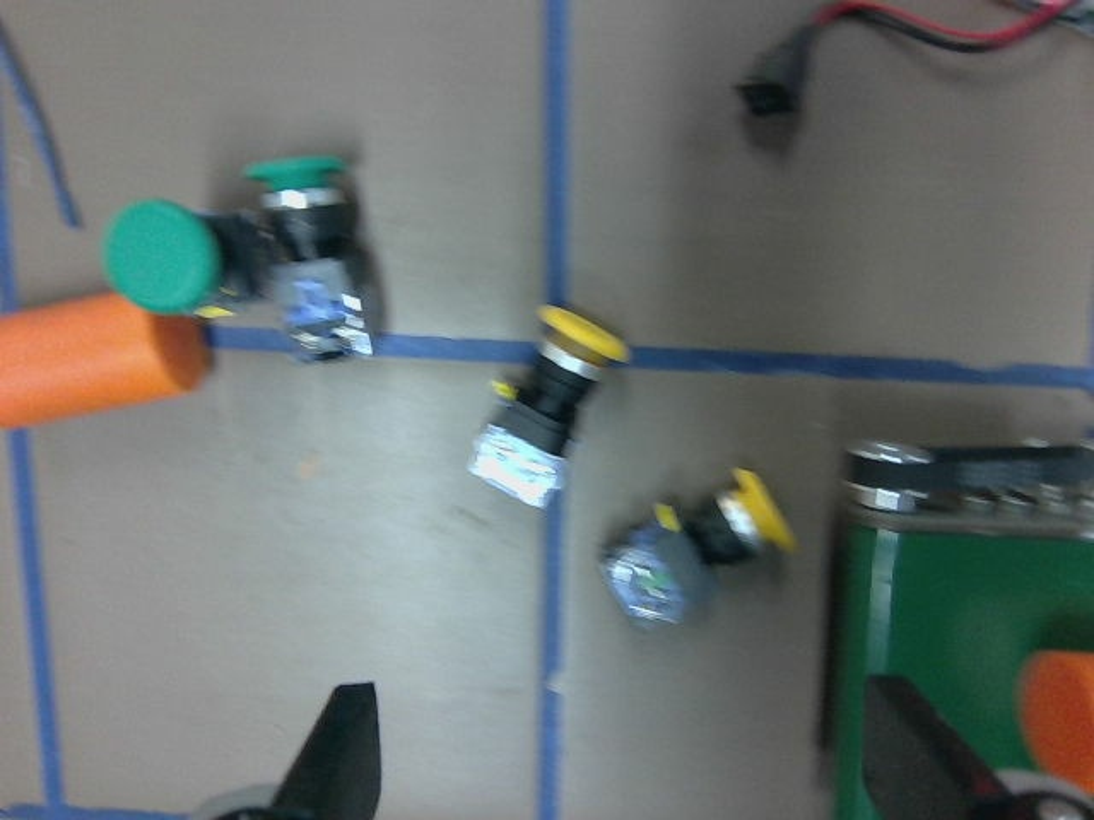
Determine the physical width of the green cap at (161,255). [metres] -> 0.039 m
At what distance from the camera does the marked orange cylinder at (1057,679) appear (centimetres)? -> 28.7 cm
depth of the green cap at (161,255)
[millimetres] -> 268 mm
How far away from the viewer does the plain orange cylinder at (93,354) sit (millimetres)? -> 307 mm
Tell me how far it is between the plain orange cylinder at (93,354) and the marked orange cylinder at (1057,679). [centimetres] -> 38.1 cm
